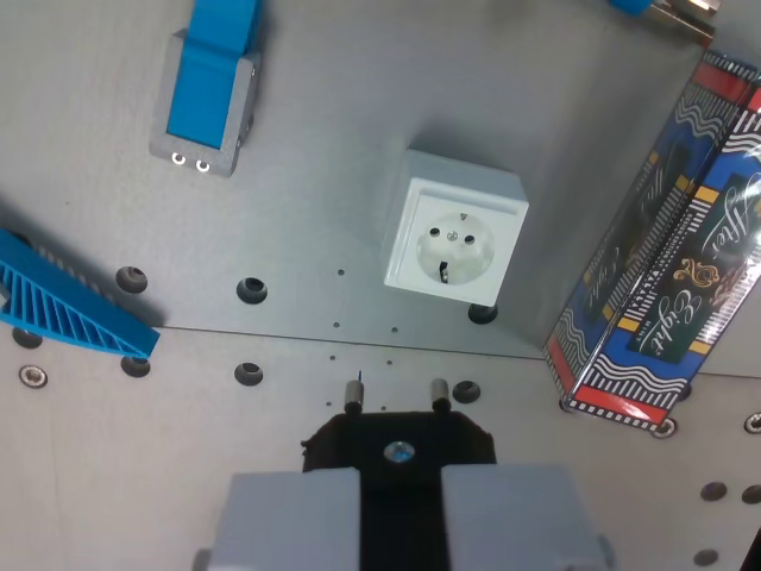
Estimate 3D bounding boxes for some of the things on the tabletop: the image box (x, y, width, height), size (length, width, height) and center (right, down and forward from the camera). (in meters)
white power socket: [384, 151, 144, 155], [0.064, 0.063, 0.050], [0.036, -0.033, 0.383] m

